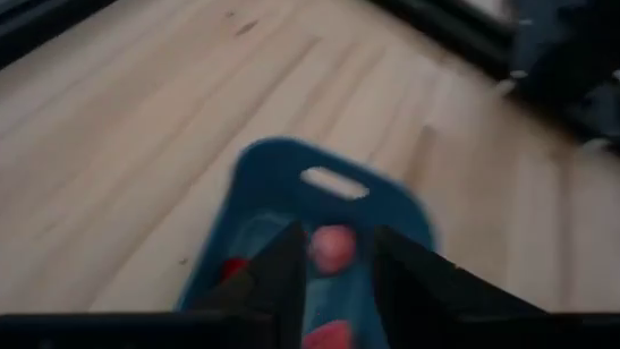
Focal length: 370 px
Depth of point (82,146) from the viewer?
It's roughly 20.6 cm from the lens.
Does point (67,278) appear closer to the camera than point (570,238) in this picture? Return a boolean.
true
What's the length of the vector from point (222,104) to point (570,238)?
Straight line: 29.2 cm.
